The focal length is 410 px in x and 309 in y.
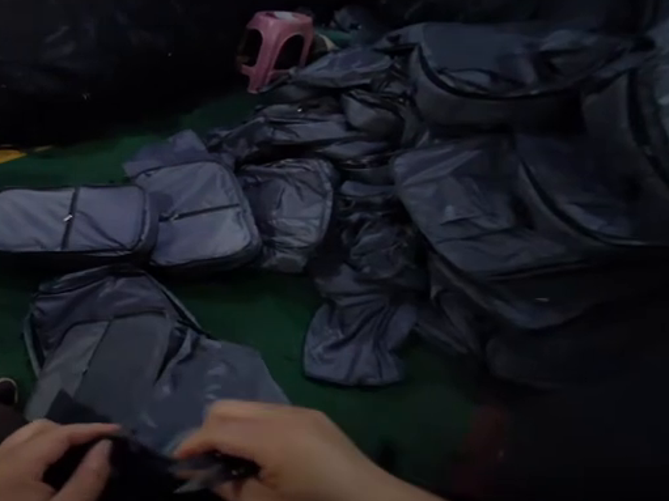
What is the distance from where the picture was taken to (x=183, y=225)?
1.148 m

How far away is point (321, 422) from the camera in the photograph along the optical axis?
258 mm

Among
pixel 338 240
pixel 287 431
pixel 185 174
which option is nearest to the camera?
pixel 287 431

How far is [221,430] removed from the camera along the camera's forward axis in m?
0.233

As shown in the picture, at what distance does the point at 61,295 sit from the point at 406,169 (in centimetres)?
96.7

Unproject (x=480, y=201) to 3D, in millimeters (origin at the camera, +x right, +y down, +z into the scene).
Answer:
(315, -153, 1174)

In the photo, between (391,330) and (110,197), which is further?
(391,330)

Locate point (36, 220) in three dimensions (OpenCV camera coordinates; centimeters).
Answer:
(-77.6, -11.1, 93.0)

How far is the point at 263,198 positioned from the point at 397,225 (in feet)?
1.290

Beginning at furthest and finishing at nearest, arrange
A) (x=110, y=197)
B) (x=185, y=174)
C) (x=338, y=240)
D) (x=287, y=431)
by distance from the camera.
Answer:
(x=338, y=240)
(x=185, y=174)
(x=110, y=197)
(x=287, y=431)

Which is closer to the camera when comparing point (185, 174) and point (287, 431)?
point (287, 431)

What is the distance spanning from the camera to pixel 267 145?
5.096 ft

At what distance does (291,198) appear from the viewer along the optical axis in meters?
1.268

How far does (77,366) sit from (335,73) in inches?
57.47

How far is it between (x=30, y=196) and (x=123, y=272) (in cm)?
44.1

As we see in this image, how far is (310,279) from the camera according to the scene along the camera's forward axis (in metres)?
1.261

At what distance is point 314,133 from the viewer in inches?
52.98

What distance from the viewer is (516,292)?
1.171 meters

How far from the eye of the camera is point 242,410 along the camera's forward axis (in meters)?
0.246

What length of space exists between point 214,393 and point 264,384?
4.9cm

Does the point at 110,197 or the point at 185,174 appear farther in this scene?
the point at 185,174

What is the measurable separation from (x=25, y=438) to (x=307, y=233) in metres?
1.010

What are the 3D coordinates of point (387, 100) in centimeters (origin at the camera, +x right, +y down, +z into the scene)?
(14.4, -60.2, 140.7)
